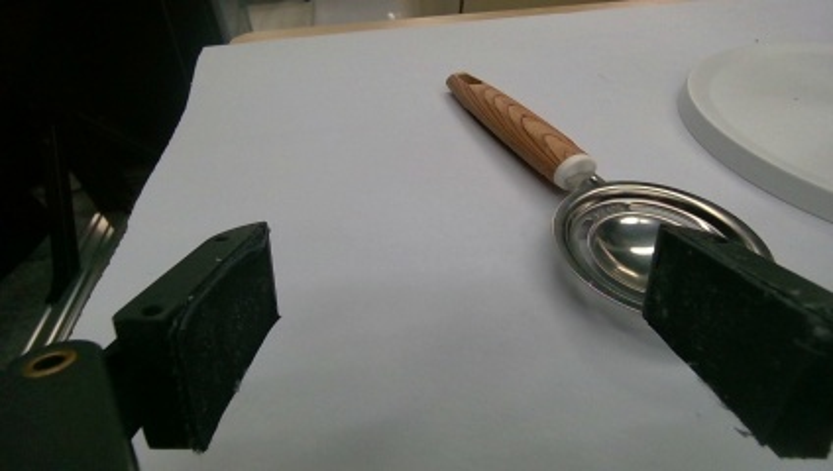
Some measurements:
Which is further into the scene, the tapered wooden utensil handle or the scoop?
=> The tapered wooden utensil handle.
Determine the physical width of the tapered wooden utensil handle.
=> 1.9 centimetres.
Could you tell me how far apart the tapered wooden utensil handle at (x=539, y=142) and the scoop at (x=611, y=214) really are?
=> 5.1 centimetres.
